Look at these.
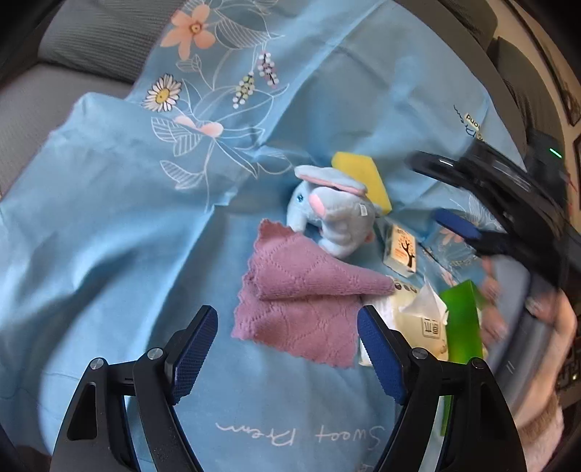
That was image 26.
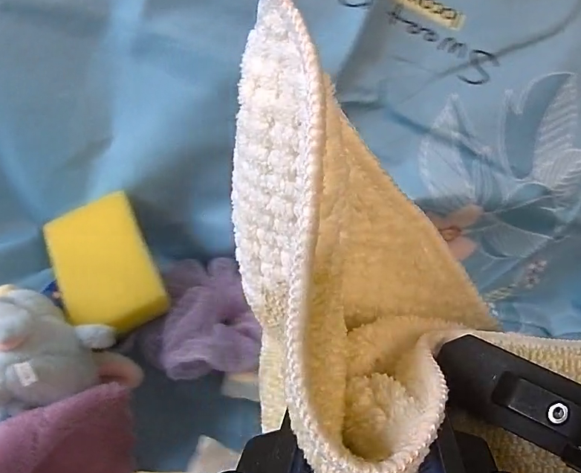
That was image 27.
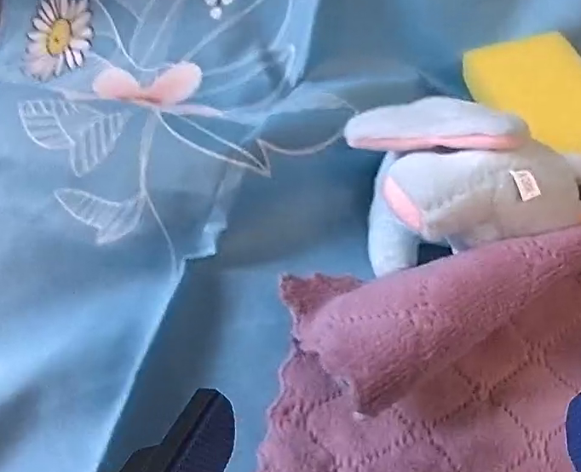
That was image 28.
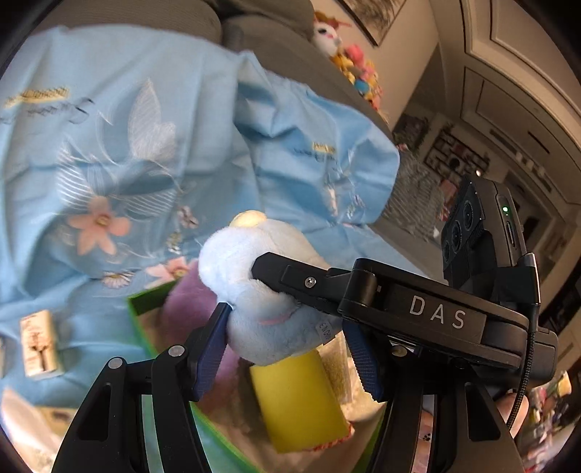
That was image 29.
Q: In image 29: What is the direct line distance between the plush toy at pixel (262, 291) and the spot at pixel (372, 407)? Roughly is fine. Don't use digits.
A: Two hundred ten millimetres.
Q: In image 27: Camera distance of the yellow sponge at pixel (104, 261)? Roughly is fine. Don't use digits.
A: Two hundred seventy-four millimetres.
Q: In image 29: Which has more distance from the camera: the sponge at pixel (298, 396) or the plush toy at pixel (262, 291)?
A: The sponge.
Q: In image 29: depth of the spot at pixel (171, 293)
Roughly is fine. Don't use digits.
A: Two hundred seven millimetres.
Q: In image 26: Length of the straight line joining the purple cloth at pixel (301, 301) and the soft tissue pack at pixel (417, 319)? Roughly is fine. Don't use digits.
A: One hundred twenty-four millimetres.
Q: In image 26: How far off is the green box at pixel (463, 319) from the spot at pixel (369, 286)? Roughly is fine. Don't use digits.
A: Two hundred fifty-four millimetres.
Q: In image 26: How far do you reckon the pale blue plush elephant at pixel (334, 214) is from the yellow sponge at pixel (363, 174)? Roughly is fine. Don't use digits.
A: One hundred twenty-four millimetres.
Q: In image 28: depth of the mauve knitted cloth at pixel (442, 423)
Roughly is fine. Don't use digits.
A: One hundred seventy-six millimetres.
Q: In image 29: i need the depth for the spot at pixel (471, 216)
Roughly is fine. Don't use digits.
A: Ninety-eight millimetres.
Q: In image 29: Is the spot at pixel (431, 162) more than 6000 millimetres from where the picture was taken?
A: No.
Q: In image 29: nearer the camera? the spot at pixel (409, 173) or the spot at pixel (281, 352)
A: The spot at pixel (281, 352).
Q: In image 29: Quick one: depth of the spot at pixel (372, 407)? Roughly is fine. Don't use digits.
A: One hundred ninety-one millimetres.
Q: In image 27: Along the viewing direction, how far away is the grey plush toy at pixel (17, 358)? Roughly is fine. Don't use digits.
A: One hundred ninety-two millimetres.
